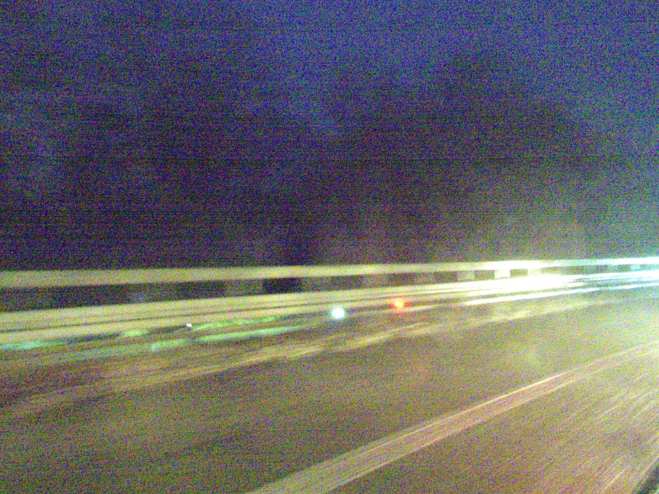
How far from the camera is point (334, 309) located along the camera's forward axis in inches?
300

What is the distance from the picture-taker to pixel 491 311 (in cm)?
890

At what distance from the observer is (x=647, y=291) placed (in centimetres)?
1263

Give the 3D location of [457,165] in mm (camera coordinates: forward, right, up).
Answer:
(17565, 5216, 3214)

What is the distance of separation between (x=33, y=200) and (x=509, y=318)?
15.8m

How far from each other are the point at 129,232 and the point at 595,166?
39417 mm

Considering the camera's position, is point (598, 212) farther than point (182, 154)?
Yes

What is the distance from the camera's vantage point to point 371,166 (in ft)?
56.9

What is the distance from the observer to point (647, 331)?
24.5 feet

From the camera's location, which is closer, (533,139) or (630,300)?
(630,300)

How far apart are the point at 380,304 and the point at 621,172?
138ft

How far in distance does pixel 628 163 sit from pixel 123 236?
158 ft

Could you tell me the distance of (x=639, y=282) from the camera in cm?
1305

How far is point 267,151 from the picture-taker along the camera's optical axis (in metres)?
16.6

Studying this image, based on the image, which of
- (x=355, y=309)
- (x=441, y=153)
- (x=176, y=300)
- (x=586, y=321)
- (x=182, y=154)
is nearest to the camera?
(x=176, y=300)

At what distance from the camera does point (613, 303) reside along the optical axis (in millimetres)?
10971

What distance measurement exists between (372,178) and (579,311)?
1053 centimetres

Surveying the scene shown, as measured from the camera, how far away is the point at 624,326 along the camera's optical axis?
25.6 ft

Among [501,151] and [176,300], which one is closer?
[176,300]

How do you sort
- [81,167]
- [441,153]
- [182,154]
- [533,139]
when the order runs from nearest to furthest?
[81,167] < [533,139] < [441,153] < [182,154]

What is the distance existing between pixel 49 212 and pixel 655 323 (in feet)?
54.0

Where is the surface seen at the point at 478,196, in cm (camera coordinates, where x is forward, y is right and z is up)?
(1749, 607, 198)

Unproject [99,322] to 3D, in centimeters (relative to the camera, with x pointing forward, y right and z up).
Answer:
(3418, -1820, -578)
